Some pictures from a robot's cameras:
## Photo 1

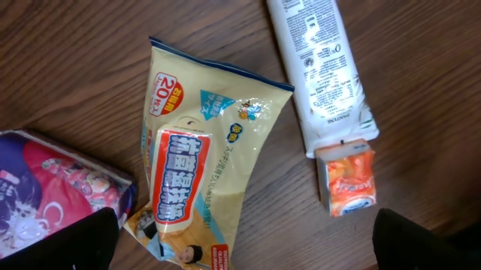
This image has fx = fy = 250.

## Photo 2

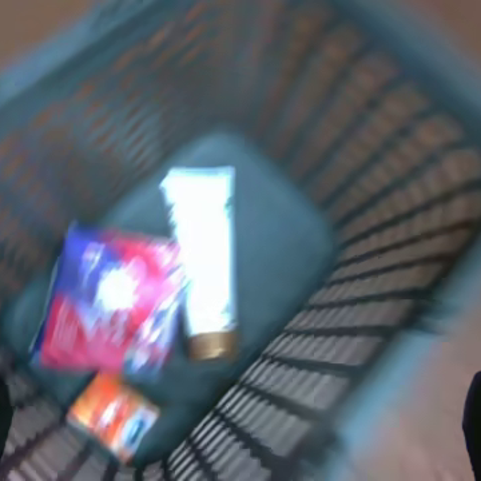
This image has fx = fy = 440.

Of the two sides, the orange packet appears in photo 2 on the left.
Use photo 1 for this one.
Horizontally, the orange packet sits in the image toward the right.
